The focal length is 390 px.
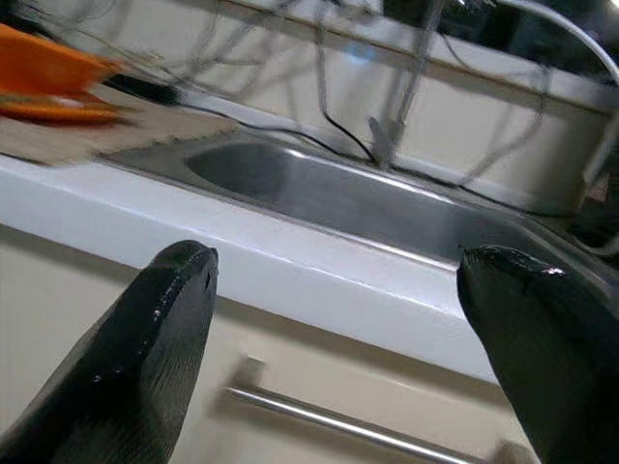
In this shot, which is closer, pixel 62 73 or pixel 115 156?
pixel 115 156

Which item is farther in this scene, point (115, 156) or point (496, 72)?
point (496, 72)

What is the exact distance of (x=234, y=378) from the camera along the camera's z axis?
0.242 m

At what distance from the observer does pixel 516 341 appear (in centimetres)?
7.8

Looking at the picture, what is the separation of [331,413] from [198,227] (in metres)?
0.132

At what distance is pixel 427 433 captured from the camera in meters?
0.236

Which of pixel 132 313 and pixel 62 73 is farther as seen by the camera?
pixel 62 73

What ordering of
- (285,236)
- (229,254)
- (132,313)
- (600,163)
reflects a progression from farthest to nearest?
(600,163) → (285,236) → (229,254) → (132,313)

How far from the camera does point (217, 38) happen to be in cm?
69.4

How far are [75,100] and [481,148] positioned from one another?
0.633 metres

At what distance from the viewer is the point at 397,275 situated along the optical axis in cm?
23.4

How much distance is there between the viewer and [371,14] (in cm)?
62.7

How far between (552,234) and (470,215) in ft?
0.392

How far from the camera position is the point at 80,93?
0.369 metres

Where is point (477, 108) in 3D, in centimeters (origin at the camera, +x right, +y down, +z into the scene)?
(29.3, -21.1, 68.8)

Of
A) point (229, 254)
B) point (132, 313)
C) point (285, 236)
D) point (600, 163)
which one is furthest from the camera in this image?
point (600, 163)

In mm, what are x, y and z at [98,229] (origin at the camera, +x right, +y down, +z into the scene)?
(-119, 1, 217)

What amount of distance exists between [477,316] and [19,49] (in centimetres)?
36.6

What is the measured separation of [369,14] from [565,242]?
460mm

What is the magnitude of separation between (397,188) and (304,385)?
1.518ft

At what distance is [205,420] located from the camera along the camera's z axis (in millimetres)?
257

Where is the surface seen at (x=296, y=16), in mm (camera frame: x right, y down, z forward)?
(-25, -351, 646)

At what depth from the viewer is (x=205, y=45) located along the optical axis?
69.8cm
